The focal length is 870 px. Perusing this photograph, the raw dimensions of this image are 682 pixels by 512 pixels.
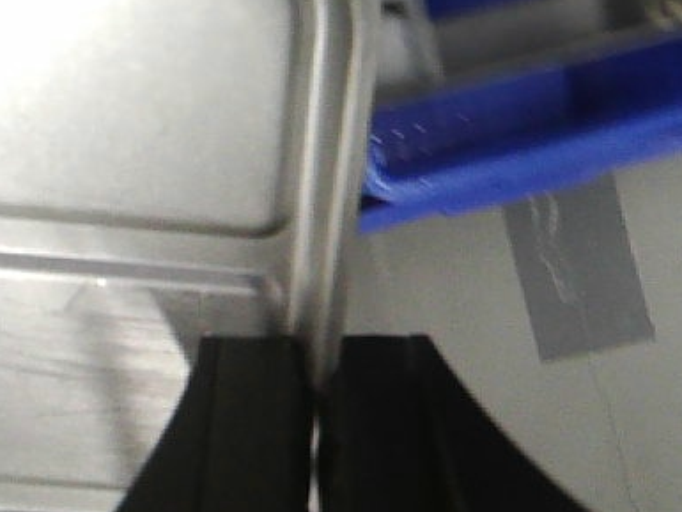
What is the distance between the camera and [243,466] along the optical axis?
3.35 inches

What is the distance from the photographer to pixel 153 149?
0.116 meters

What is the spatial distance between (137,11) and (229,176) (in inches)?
1.00

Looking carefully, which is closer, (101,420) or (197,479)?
(197,479)

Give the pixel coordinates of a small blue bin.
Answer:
[553, 128]

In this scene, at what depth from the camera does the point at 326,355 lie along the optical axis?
113mm

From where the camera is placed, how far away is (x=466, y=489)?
0.081 metres

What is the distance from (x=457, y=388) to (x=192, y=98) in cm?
5.0

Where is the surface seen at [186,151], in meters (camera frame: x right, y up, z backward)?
(-0.021, 0.014, -0.117)

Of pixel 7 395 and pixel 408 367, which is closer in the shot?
pixel 408 367

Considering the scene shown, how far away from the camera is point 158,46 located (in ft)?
0.358

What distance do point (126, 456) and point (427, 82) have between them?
0.209 meters

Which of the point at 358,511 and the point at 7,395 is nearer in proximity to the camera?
the point at 358,511

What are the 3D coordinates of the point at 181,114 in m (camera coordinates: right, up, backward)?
(-0.021, 0.019, -0.114)

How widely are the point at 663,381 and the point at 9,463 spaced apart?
1.031 meters

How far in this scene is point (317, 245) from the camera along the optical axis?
12.1 centimetres

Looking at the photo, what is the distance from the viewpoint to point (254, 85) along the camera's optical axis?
11.5cm

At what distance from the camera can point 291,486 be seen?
0.083 metres
